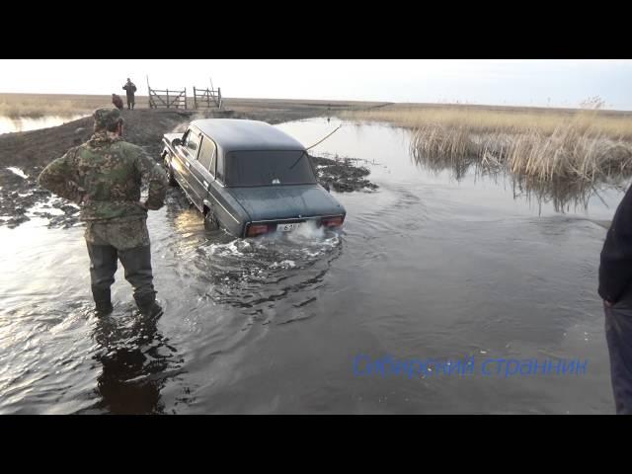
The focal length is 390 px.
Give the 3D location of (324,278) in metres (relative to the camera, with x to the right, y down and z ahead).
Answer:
(0.12, 0.60, 5.57)

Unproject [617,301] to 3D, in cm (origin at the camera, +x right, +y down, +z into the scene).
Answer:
(162, 35, 210)

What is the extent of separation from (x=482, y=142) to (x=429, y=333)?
15.9 meters

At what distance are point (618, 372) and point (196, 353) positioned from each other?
10.8 feet

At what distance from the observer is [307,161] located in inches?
276

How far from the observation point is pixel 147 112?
20641 mm

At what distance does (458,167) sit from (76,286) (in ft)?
46.1

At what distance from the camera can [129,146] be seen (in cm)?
381

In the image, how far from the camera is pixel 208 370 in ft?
11.7

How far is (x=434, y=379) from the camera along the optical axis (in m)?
3.64

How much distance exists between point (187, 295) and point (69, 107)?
38.1m

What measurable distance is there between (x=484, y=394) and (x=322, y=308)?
2.01 meters

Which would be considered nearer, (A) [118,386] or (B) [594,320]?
(A) [118,386]

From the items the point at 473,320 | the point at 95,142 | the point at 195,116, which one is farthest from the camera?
the point at 195,116

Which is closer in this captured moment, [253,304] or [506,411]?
[506,411]

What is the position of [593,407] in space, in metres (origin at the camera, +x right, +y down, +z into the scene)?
(2.39, 1.46, 3.37)

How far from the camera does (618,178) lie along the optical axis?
44.5 feet

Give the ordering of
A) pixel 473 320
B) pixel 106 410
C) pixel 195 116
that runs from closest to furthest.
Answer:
pixel 106 410 < pixel 473 320 < pixel 195 116

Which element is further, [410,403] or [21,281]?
[21,281]

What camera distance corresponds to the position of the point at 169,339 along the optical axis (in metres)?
3.99

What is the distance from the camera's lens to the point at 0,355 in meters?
3.61

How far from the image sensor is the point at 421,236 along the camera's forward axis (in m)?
7.61

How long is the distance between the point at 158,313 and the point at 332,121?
1257 inches
